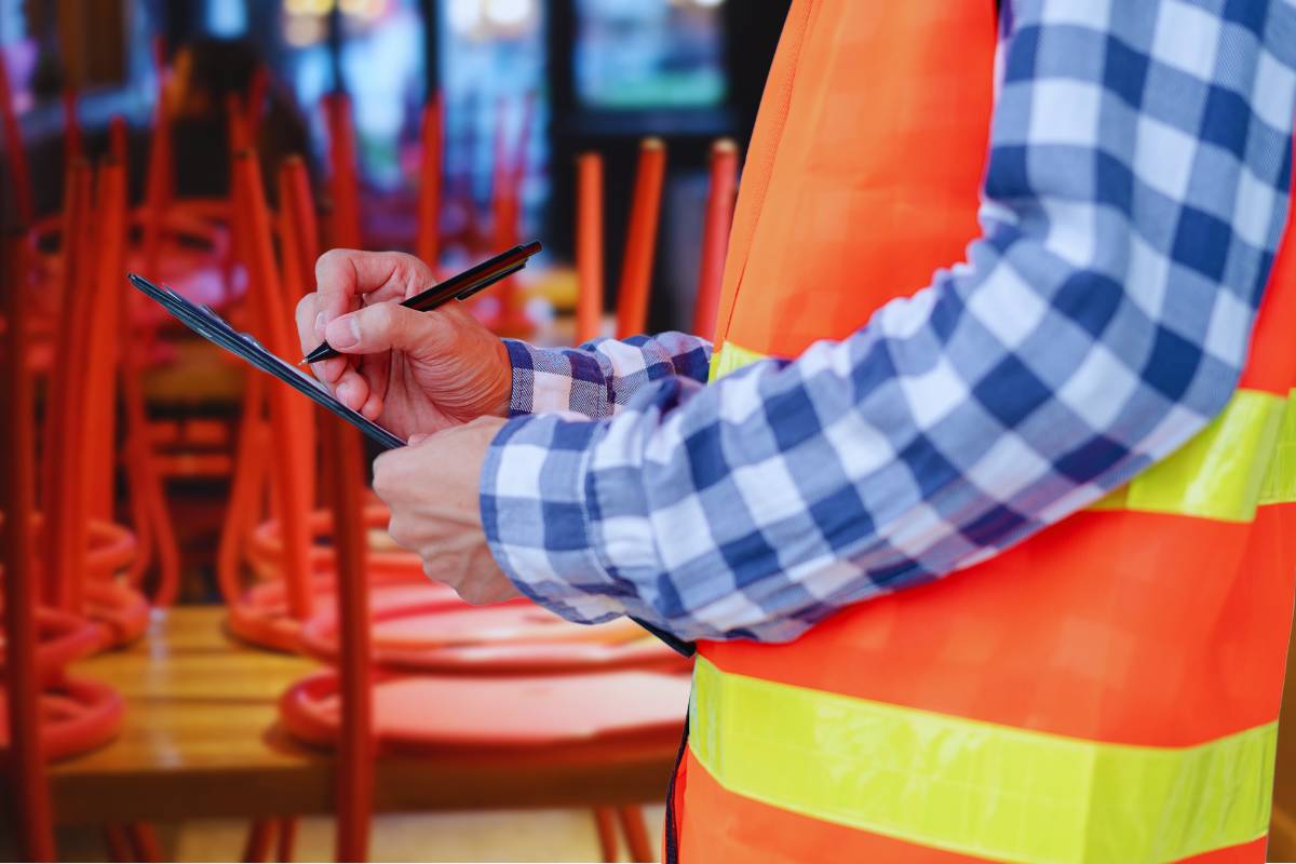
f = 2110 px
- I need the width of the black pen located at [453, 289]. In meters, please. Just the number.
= 0.011
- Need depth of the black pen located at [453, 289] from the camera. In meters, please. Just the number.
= 1.031
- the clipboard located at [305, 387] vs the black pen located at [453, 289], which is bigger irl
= clipboard
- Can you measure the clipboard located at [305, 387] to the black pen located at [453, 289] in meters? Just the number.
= 0.119
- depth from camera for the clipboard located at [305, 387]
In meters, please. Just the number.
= 0.938
